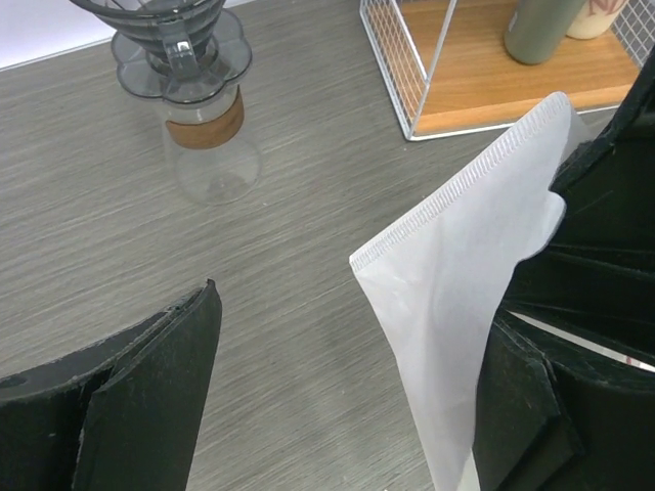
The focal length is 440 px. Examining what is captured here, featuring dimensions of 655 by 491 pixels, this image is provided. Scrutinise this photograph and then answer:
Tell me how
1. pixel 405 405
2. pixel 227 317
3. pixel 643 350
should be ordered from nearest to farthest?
pixel 643 350 < pixel 405 405 < pixel 227 317

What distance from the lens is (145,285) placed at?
0.387 meters

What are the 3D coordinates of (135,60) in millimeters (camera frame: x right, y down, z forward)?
(-129, -124, 301)

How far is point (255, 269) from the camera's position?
39.6 centimetres

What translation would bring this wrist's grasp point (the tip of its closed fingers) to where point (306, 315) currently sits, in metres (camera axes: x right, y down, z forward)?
(-0.020, 0.041, 0.231)

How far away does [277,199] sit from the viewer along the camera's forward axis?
1.396 feet

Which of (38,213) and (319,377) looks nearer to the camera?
(319,377)

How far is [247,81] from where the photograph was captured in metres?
0.484

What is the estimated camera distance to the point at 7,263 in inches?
15.39

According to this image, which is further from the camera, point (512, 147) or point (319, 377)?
point (319, 377)

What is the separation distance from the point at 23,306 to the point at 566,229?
414mm

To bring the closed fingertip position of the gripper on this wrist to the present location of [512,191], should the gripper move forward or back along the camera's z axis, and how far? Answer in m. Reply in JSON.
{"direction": "back", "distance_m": 0.019}

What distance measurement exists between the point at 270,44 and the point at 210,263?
273 mm

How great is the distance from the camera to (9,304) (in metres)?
0.377

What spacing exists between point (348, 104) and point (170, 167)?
19.5 cm

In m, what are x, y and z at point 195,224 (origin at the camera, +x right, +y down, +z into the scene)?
(-0.121, -0.019, 0.412)

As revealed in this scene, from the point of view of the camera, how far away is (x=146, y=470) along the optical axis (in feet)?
0.307

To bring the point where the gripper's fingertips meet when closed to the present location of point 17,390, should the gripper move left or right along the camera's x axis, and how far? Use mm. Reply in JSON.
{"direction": "left", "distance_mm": 50}

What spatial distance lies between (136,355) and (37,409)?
30mm

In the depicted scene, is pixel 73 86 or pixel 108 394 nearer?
pixel 108 394

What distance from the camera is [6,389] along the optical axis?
0.071 metres

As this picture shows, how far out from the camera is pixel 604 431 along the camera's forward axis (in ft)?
0.201

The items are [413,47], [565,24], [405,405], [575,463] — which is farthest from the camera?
[565,24]

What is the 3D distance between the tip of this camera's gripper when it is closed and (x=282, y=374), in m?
0.231

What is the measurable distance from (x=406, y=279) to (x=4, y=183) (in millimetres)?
421

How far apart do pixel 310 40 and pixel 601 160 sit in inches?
18.43

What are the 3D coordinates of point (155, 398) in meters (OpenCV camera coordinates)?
(-0.037, 0.033, 0.097)
